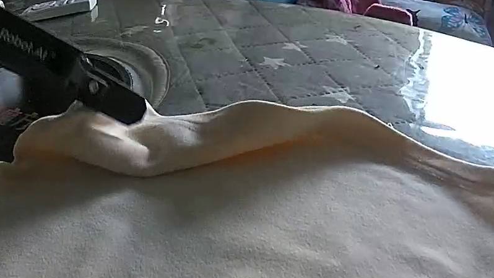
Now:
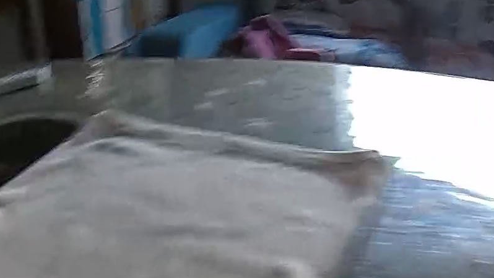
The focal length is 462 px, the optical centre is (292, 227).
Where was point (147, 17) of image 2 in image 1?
out of view
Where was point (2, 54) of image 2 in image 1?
out of view
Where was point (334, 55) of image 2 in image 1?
[416, 17]
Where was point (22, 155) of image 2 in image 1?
[50, 98]
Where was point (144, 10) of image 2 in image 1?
out of view
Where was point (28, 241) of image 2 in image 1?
[31, 226]
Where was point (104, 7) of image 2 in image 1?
out of view
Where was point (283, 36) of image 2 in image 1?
out of view
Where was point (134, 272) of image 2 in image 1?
out of view
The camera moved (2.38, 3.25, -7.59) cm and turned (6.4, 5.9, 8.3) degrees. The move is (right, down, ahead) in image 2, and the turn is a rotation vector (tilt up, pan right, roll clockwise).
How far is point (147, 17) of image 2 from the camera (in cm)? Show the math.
Same point in image 1: out of view, so can't triangulate
Estimated depth ≈ 389.1 cm
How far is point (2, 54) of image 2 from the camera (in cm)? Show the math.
Same point in image 1: out of view, so can't triangulate
Estimated depth ≈ 216.6 cm
